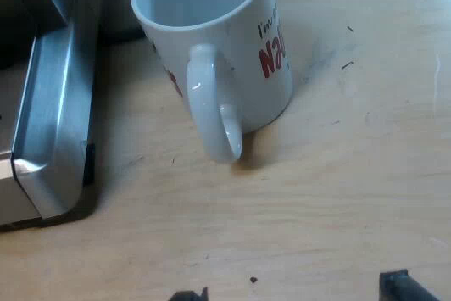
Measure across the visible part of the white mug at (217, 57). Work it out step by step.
Physical size ≈ 7.0 cm
Edges: (173, 81), (279, 25)
Apparent size = √((279 - 173)² + (81 - 25)²) = 120 px
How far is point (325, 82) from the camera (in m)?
0.360
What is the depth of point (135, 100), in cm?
38.9
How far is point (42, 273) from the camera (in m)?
0.325
